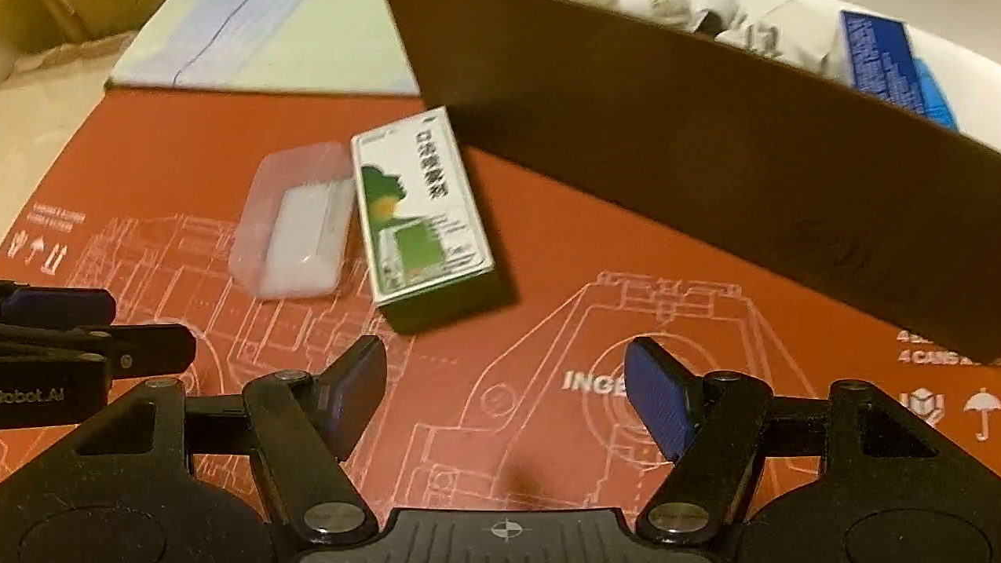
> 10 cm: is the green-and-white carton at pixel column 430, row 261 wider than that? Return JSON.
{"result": false}
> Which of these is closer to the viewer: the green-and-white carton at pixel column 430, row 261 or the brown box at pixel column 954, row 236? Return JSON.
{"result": "brown box"}
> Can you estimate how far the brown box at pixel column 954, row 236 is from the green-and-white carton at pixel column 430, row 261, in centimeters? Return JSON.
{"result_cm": 21.7}
